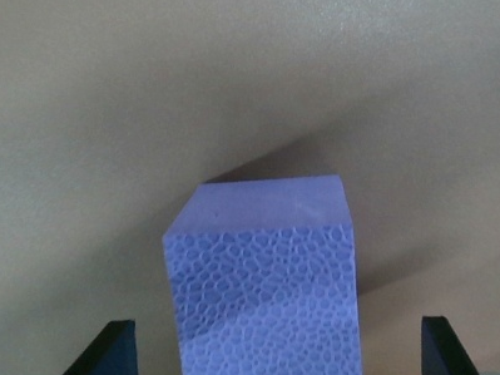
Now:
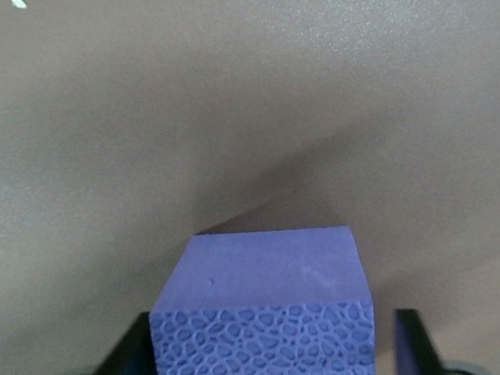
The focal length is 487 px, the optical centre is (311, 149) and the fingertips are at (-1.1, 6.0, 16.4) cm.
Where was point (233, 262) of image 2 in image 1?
[235, 201]
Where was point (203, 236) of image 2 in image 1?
[209, 184]
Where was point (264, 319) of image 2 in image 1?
[260, 240]
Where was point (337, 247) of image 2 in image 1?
[327, 190]
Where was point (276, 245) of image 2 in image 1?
[273, 189]
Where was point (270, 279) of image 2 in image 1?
[266, 212]
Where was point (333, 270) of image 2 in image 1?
[322, 205]
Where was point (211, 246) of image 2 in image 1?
[215, 191]
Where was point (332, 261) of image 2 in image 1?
[321, 199]
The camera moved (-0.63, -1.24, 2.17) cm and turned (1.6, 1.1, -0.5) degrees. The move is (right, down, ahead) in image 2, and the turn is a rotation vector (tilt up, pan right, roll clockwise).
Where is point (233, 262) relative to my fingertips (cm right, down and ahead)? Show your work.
In image 1: (235, 201)
Lens distortion: small
Corrected for the turn = (235, 201) rotated by (-1.6, -1.1, 0.5) degrees = (225, 214)
Disparity in y = 214 - 262 = -48 px
Pixels from centre = 214 - 149 = 65 px
Depth = (focal length * move down - pixels from centre * move ahead) / disparity = (487 * (-1.24) - 65 * 2.17) / (-48) = (-603.88 - 141.05) / (-48) = -744.93 / (-48) = 15.5 cm
Right of the camera = (x - centre x) * depth / focal length = (233 - 311) * 15.5 / 487 = -2.5 cm
Down from the camera = (y - centre y) * depth / focal length = (262 - 149) * 15.5 / 487 = 3.6 cm
From the fingertips = (right, down, depth) - fingertips = (-2.5, 3.6, 15.5) - (-1.1, 6.0, 16.4) = (-1.4, -2.4, -0.9) cm
Between the fingers? no
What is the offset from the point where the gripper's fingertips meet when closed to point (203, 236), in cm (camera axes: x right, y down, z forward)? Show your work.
In image 1: (209, 184)
Lens distortion: small
Corrected for the turn = (209, 184) rotated by (-1.6, -1.1, 0.5) degrees = (199, 197)
Disparity in y = 197 - 236 = -39 px
Pixels from centre = 197 - 149 = 48 px
Depth = (focal length * move down - pixels from centre * move ahead) / disparity = (487 * (-1.24) - 48 * 2.17) / (-39) = (-603.88 - 104.16) / (-39) = -708.04 / (-39) = 18.2 cm
Right of the camera = (x - centre x) * depth / focal length = (203 - 311) * 18.2 / 487 = -4.0 cm
Down from the camera = (y - centre y) * depth / focal length = (236 - 149) * 18.2 / 487 = 3.3 cm
From the fingertips = (right, down, depth) - fingertips = (-4.0, 3.3, 18.2) - (-1.1, 6.0, 16.4) = (-2.9, -2.7, 1.8) cm
Between the fingers? no
